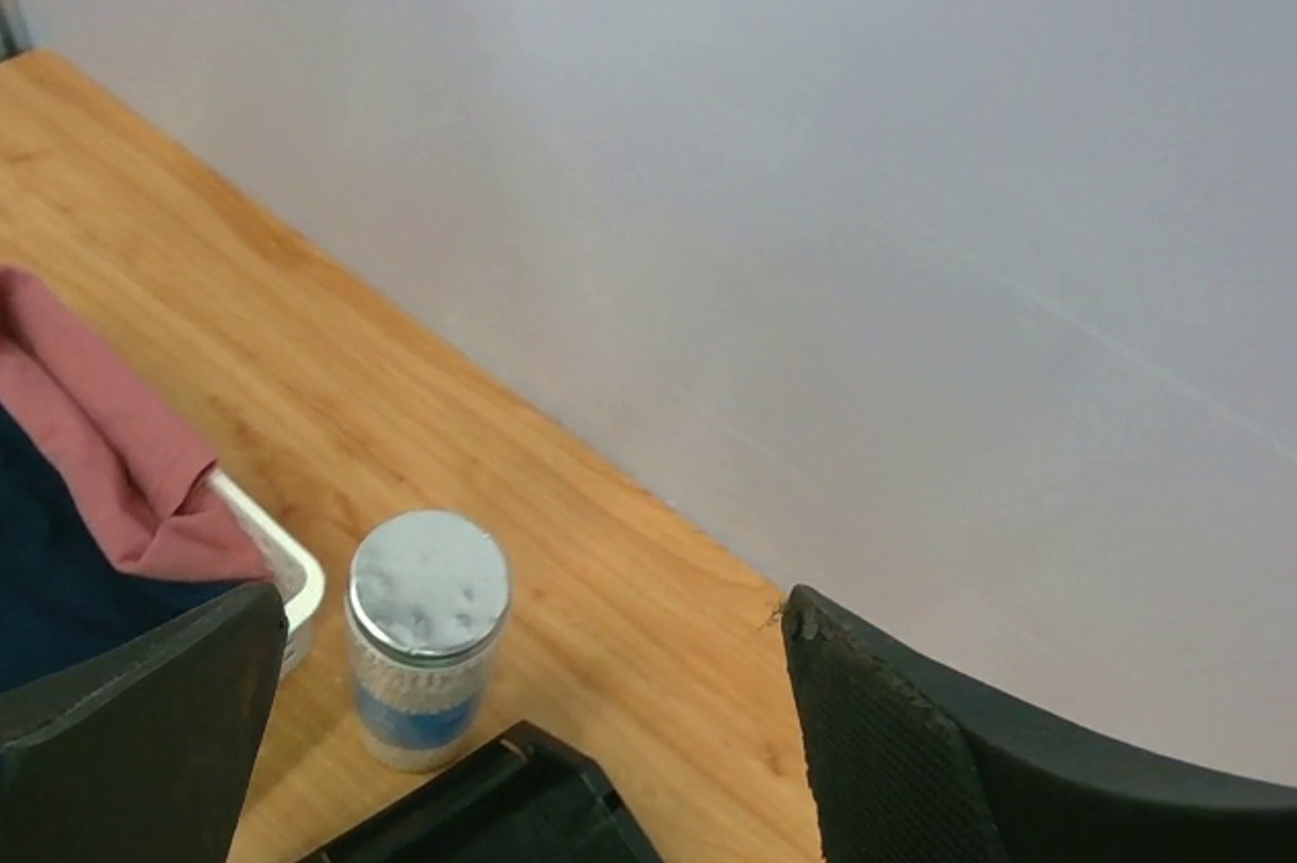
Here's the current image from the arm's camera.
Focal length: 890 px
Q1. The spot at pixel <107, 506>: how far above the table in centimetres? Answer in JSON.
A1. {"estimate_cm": 8.6}

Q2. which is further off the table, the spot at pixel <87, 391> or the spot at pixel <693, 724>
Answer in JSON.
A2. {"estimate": "spot at pixel <87, 391>"}

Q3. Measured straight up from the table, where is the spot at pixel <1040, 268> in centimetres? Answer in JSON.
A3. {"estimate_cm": 24.4}

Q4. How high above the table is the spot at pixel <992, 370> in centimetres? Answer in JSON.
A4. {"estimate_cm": 19.9}

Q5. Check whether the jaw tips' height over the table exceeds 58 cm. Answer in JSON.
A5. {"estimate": false}

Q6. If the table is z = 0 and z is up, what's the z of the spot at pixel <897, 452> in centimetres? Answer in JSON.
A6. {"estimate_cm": 13.6}

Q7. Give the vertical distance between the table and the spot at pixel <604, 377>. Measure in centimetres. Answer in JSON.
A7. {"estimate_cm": 5.9}

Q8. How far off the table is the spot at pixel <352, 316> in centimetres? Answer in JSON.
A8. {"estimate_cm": 0.0}

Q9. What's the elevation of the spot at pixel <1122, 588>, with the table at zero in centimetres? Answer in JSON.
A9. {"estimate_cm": 14.3}

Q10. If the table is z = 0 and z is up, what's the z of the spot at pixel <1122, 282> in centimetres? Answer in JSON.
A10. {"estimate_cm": 25.5}

